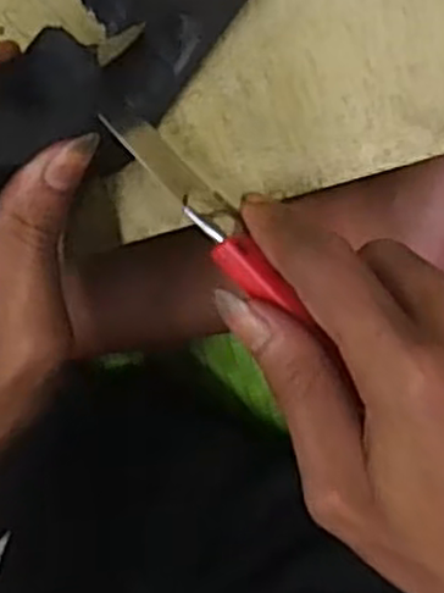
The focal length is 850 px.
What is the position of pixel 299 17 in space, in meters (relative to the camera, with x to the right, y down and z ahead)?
(0.026, -0.094, 0.280)

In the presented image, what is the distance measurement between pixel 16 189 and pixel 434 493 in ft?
0.47

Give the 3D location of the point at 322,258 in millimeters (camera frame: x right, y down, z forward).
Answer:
(28, -11, 233)

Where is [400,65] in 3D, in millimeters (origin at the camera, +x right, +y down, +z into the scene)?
(61, -79, 281)

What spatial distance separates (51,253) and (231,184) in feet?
0.22

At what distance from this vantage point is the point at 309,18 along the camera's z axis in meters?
0.28

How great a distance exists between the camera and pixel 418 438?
0.22m

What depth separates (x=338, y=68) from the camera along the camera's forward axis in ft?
0.93

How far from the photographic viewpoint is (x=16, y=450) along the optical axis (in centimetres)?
45.9

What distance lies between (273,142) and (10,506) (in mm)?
255

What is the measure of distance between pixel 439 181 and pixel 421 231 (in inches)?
1.11

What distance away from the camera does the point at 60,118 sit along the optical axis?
24.1 centimetres

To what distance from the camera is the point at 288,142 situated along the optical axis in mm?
291

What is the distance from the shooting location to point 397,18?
0.909 ft

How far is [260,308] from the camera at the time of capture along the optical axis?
25.4cm

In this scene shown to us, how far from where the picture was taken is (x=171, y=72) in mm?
272
